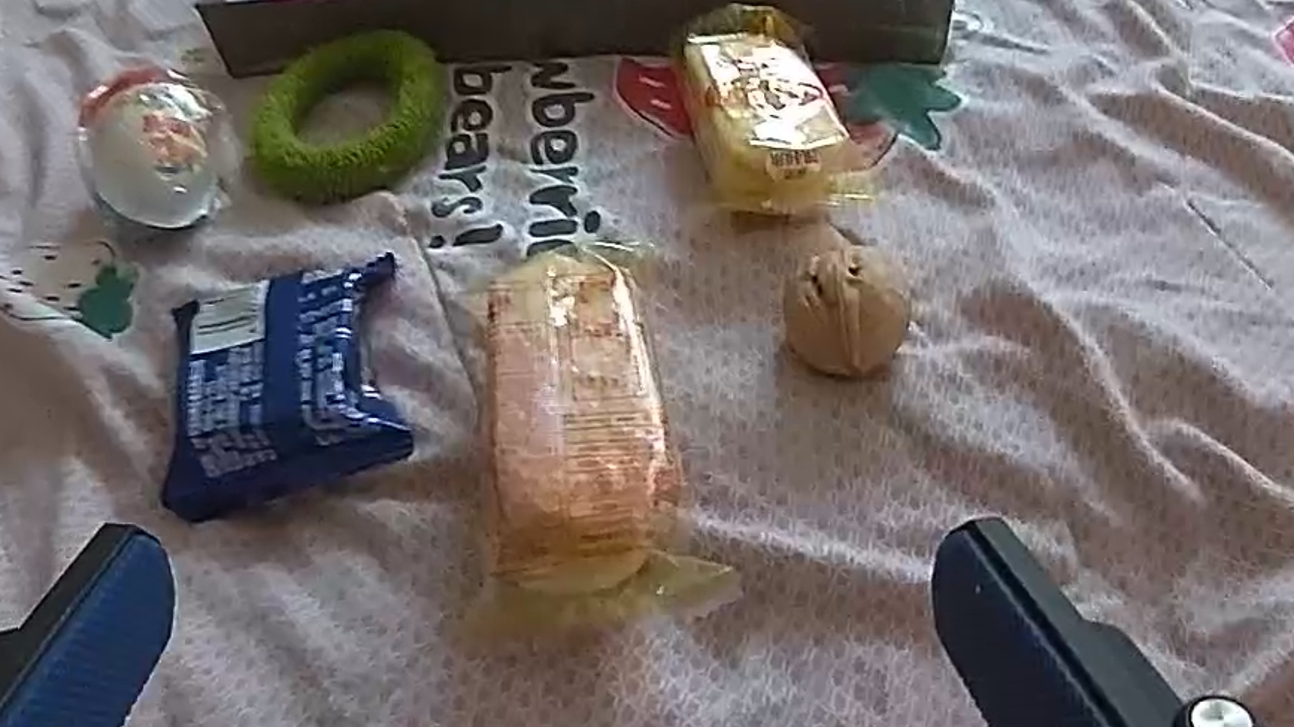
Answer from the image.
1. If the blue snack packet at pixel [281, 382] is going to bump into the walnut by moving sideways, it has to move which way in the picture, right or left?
right
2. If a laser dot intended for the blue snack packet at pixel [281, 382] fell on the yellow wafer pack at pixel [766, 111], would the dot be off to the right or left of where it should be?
right
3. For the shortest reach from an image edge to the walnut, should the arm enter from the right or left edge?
right
